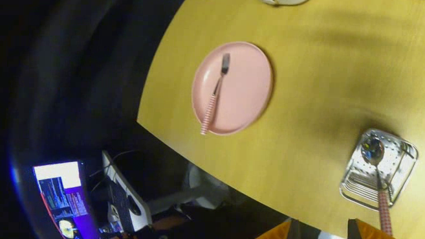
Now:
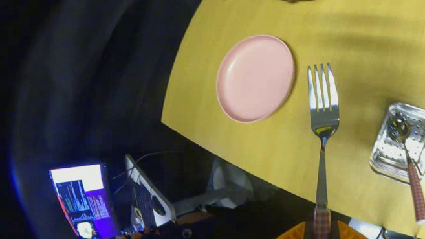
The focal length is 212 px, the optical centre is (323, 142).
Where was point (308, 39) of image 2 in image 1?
[288, 47]
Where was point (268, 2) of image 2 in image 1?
[251, 5]
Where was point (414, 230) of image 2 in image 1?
out of view
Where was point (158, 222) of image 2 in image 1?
[135, 224]
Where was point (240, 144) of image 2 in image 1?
[214, 153]
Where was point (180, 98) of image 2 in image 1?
[157, 101]
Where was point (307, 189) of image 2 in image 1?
[279, 203]
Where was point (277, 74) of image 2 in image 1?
[253, 84]
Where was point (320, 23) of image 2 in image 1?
[301, 31]
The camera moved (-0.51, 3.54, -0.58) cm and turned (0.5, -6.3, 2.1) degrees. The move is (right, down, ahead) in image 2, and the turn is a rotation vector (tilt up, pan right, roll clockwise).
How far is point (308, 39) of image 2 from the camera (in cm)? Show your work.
In image 1: (288, 47)
Lens distortion: too large to triangulate
Estimated depth ≈ 38.0 cm
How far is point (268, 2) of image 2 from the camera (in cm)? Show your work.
In image 1: (251, 5)
Lens distortion: too large to triangulate
Estimated depth ≈ 40.9 cm
